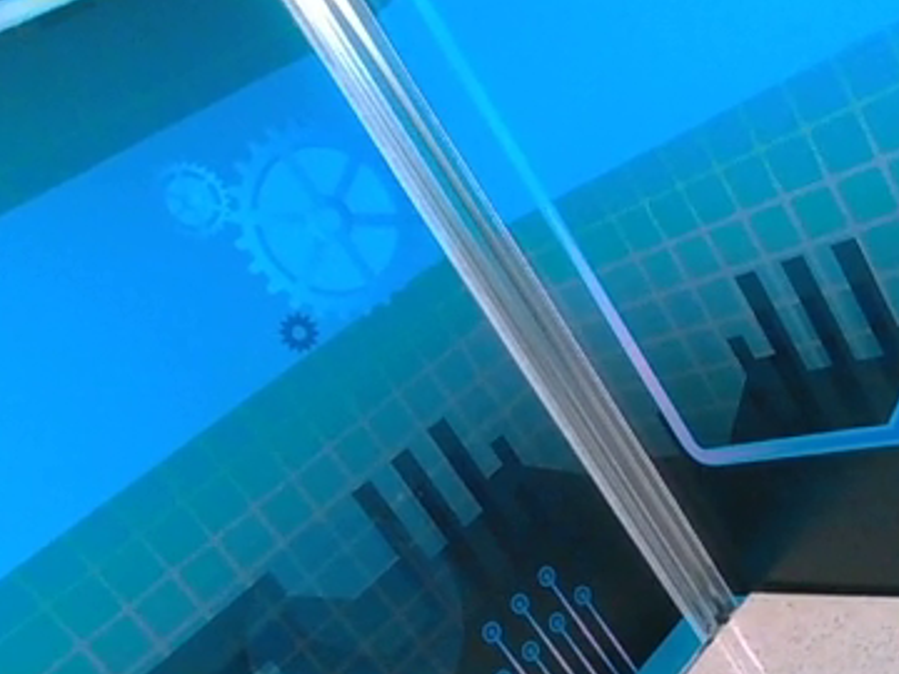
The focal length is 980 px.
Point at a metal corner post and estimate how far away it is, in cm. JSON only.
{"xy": [335, 18], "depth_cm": 76.9}
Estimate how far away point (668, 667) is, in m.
0.91
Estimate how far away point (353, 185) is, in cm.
79.7
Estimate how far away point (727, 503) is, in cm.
87.7
